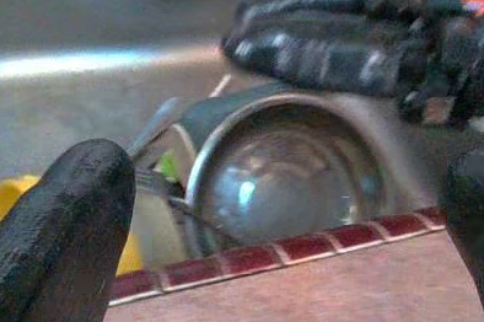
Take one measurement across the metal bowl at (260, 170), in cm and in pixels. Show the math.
Real size ≈ 11.4 cm
Endpoints: (186, 188), (366, 147)
Size in the image = √((366 - 186)² + (188 - 147)²) = 185 px
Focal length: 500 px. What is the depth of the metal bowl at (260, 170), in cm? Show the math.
Distance from the camera = focal length · real size / size in the image = 500 · 11.4 / 185 = 30.8 cm
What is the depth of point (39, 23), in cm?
40.0
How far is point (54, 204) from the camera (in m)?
0.073
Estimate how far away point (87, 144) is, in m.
0.095
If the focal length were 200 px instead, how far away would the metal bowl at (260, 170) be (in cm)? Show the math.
Distance from the camera = focal length · real size / size in the image = 200 · 11.4 / 185 = 12.3 cm
